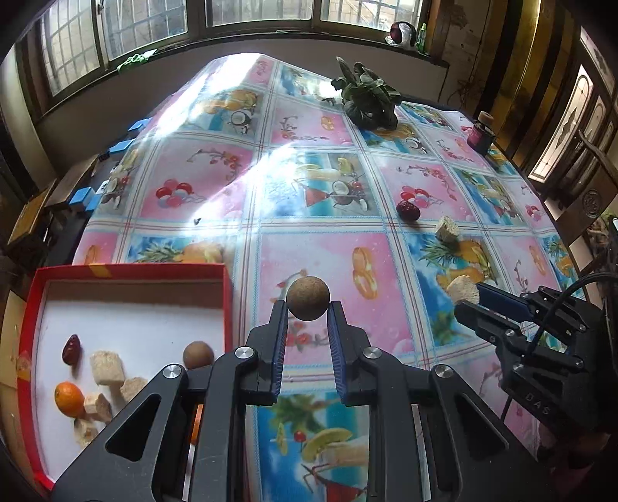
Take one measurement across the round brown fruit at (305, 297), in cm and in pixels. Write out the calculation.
Actual size: about 2.3 cm
Edge pixels: (295, 317), (317, 277)
Size in pixels = sqrt((317 - 295)^2 + (317 - 277)^2) = 46 px
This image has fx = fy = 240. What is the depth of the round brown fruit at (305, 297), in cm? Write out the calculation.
Distance from the camera = focal length * actual size / size in pixels = 240 * 2.3 / 46 = 12.0 cm
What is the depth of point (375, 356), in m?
0.08
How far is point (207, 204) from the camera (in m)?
0.25
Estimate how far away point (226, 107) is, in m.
0.31
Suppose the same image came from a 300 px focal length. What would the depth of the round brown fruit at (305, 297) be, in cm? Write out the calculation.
Distance from the camera = focal length * actual size / size in pixels = 300 * 2.3 / 46 = 15.0 cm
